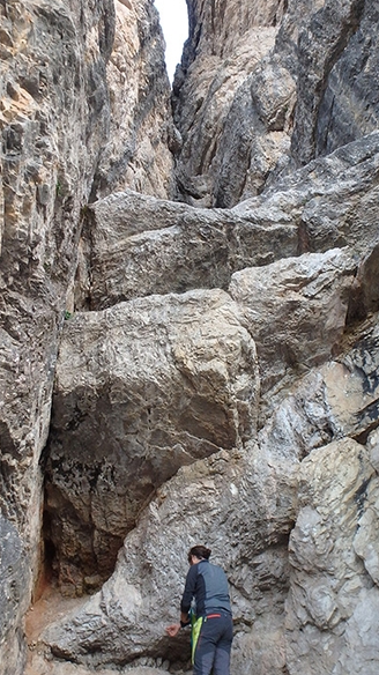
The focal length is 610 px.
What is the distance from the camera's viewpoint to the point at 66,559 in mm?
8807

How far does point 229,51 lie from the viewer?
26.8 meters

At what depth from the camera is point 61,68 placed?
8275 mm

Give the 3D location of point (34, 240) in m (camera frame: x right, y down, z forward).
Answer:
(-1.86, -1.15, 7.35)

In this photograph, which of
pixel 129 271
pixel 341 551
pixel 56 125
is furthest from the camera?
pixel 129 271

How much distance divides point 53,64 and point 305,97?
365 inches

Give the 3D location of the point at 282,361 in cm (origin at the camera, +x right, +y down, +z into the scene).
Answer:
(140, 36, 905)

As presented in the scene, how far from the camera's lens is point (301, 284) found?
30.4 feet

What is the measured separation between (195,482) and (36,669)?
2859 millimetres

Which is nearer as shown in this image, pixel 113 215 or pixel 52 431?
pixel 52 431

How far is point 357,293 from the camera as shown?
9.57m

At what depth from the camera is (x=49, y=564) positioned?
8.92 metres

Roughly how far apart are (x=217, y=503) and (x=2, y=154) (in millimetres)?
4884

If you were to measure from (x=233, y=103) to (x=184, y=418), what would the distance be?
15052mm

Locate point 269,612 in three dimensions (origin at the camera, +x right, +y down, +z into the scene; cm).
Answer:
(95, 326, 708)

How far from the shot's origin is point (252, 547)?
7393 millimetres

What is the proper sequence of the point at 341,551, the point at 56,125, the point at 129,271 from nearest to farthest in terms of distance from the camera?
the point at 341,551
the point at 56,125
the point at 129,271

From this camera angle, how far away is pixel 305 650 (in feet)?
20.8

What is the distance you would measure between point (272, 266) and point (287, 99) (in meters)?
10.7

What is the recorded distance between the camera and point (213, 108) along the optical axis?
22.9 meters

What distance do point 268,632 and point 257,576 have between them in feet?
2.14

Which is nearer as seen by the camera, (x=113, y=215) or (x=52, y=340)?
(x=52, y=340)

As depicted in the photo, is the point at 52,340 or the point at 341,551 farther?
the point at 52,340
